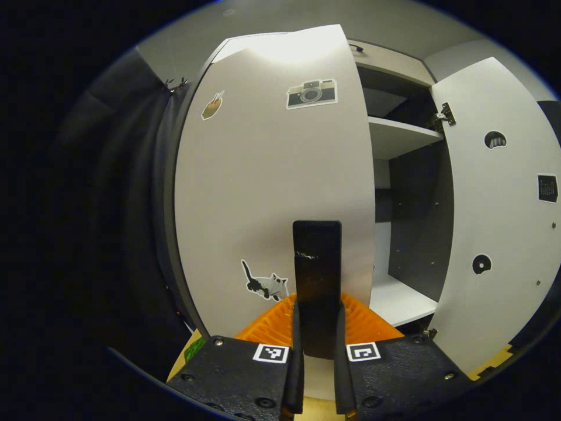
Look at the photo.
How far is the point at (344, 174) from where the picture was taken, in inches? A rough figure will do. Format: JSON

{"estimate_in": 6}

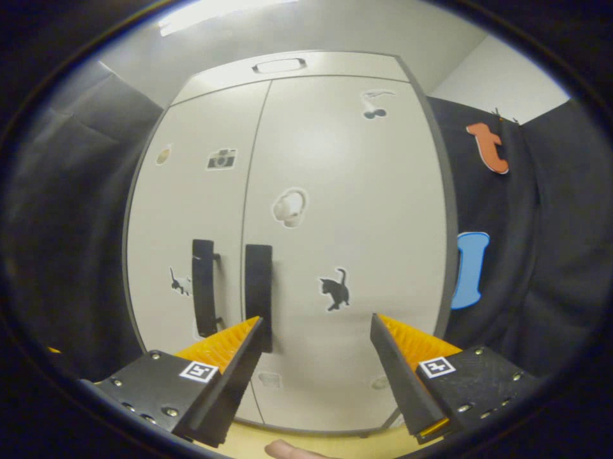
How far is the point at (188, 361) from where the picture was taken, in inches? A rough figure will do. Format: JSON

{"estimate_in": 3}

